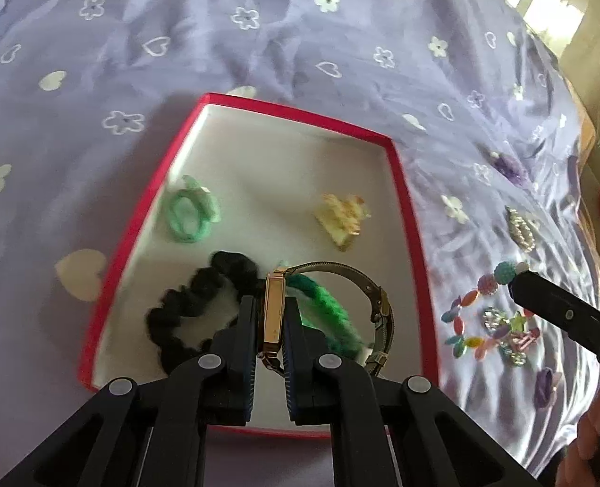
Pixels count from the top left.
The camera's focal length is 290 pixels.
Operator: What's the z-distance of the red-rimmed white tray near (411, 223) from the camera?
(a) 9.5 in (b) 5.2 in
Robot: a
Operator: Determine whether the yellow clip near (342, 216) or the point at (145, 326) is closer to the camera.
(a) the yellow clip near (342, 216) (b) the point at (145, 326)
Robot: b
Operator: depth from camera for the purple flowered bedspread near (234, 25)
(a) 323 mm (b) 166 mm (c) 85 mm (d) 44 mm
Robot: a
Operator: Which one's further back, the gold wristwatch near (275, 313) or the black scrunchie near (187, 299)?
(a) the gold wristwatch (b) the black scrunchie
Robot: b
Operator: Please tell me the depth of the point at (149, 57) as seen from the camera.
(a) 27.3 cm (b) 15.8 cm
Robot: a
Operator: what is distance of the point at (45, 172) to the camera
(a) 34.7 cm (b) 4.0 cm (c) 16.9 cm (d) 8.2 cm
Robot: c
